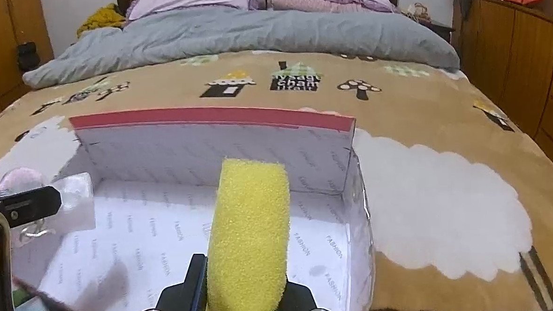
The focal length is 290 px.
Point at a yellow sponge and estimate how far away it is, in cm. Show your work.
Position in the image: (249, 244)
Endpoints: (208, 248), (287, 253)
Span in the image = √((287 - 208)² + (253 - 248)²) = 79 px
Actual span ≈ 2.7 cm
Depth = focal length · actual span / span in the image = 290 · 2.7 / 79 = 9.9 cm
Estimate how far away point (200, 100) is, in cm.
52.7
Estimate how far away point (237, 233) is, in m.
0.095
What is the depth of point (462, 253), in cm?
20.2
